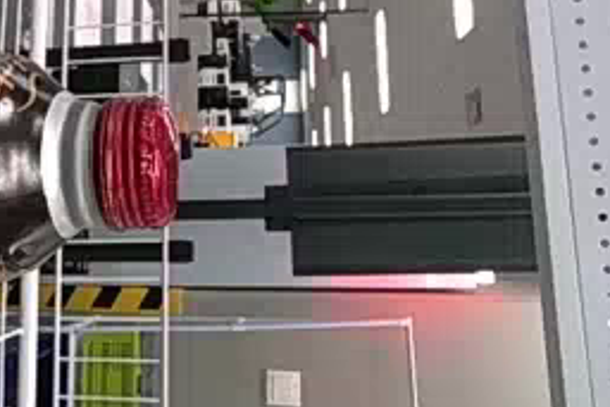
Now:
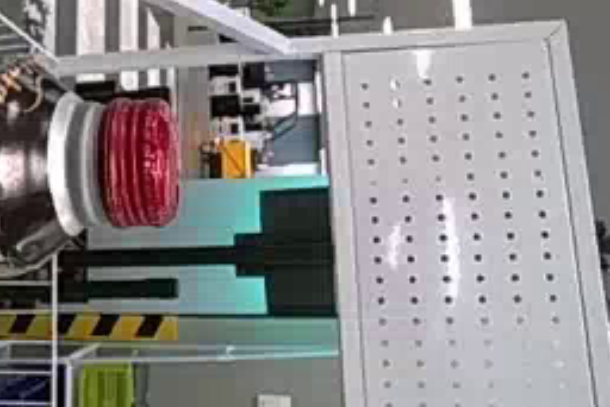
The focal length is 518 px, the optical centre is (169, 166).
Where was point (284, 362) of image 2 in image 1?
[294, 337]
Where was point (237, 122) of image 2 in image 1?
[224, 114]
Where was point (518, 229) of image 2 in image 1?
out of view
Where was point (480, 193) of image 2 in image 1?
out of view
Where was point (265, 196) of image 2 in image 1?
[291, 153]
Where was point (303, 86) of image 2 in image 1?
[289, 83]
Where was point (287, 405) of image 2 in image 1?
[296, 381]
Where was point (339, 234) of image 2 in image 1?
[532, 59]
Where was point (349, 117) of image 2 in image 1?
out of view
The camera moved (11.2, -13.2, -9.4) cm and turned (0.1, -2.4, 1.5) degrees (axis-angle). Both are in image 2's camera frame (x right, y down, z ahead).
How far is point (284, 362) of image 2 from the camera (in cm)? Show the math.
In image 1: (294, 337)
Lens distortion: small
Corrected for the turn = (294, 337) rotated by (-0.1, 2.4, -1.5) degrees = (322, 336)
Disparity in x = 322 - 284 = 38 px
Pixels from centre = 322 - 169 = 153 px
Depth = (focal length · move right - pixels from centre · move ahead) / disparity = (518 · 11.2 - 153 · (-9.4)) / 38 = (5801.6 - (-1438.2)) / 38 = 7239.8 / 38 = 190.5 cm
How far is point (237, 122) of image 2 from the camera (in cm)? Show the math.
In image 1: (224, 114)
Lens distortion: small
Corrected for the turn = (224, 114) rotated by (-0.1, 2.4, -1.5) degrees = (245, 113)
Disparity in y = 113 - 122 = -9 px, too small to triangulate
Depth ≈ 866.8 cm
